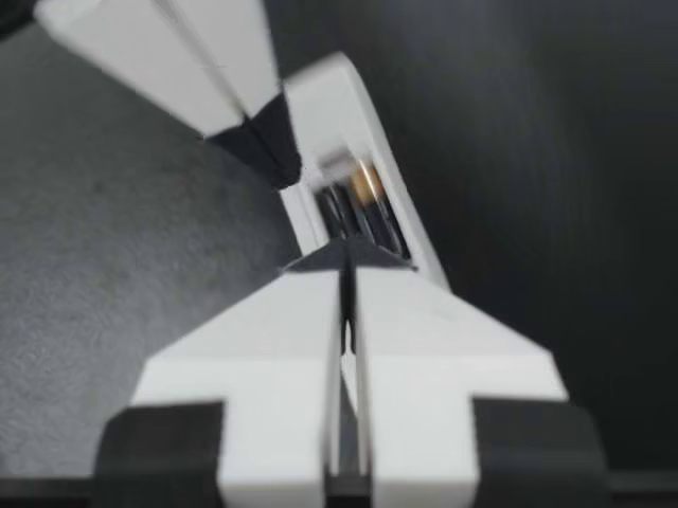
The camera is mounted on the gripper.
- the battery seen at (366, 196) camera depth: 0.286 m
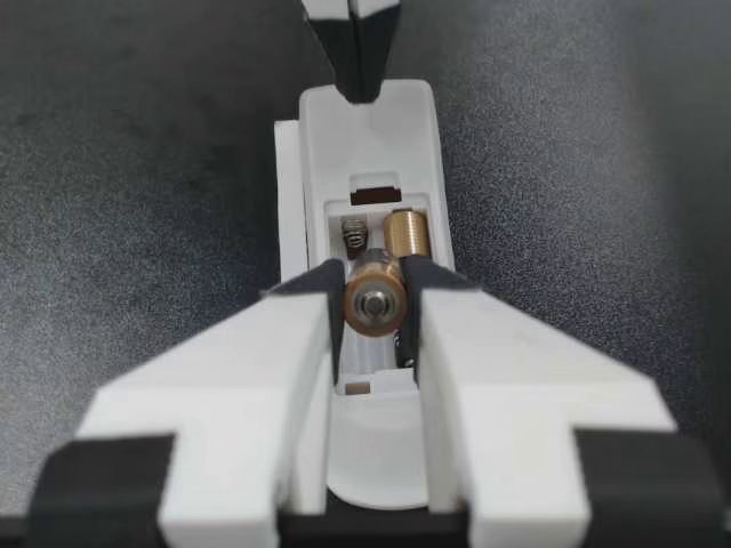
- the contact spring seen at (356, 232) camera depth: 0.227 m
